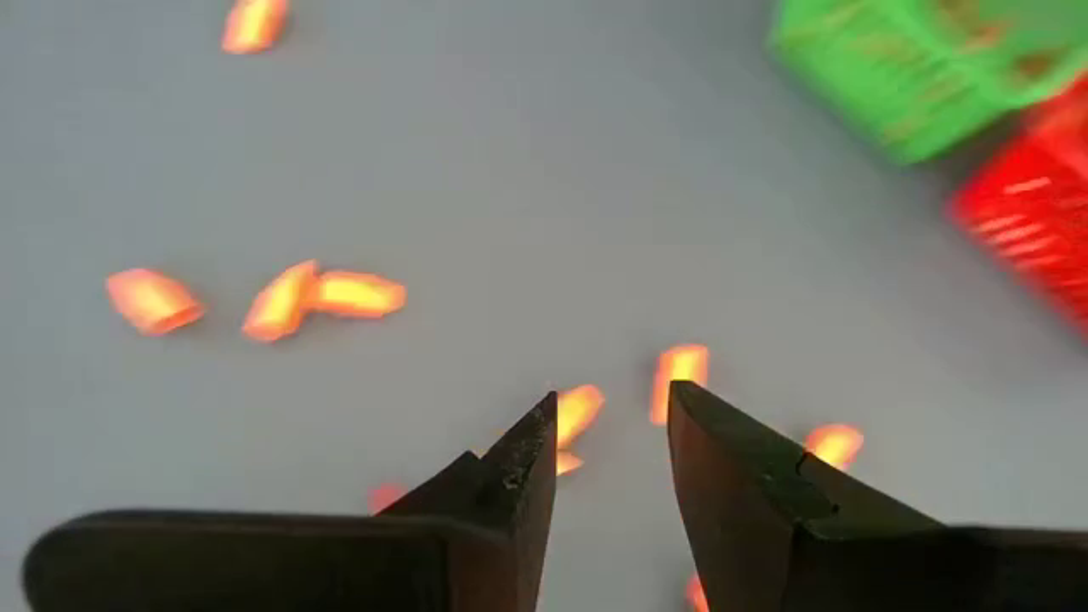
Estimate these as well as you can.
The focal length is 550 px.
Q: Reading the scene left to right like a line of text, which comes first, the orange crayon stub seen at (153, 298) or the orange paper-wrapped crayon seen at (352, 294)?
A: the orange crayon stub
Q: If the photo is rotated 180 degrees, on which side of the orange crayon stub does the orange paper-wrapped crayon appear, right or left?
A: left
